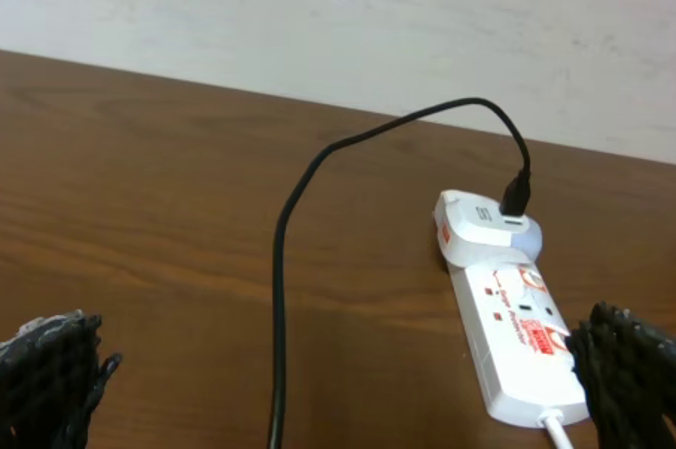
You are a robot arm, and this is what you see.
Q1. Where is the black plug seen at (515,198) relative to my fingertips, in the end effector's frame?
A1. right by 0.132 m, down by 0.084 m and forward by 0.235 m

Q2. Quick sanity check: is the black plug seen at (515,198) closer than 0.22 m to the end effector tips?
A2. no

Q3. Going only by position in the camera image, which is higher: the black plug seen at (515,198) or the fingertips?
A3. the black plug seen at (515,198)

